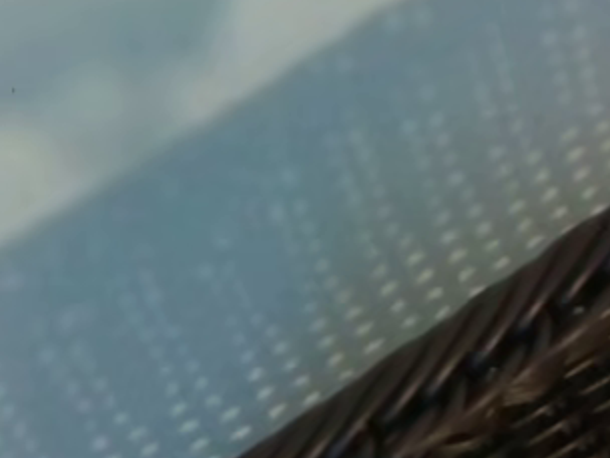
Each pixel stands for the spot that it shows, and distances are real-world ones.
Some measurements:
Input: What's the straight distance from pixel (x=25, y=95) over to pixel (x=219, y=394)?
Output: Approx. 8.2 cm.
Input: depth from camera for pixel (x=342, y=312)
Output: Approx. 25.3 cm.
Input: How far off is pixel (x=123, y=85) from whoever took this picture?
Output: Approx. 24.5 cm.
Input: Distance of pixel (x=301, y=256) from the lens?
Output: Approx. 25.2 cm.
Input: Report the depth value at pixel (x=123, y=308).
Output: Approx. 23.8 cm.
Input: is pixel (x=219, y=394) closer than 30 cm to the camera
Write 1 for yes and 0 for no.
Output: 1
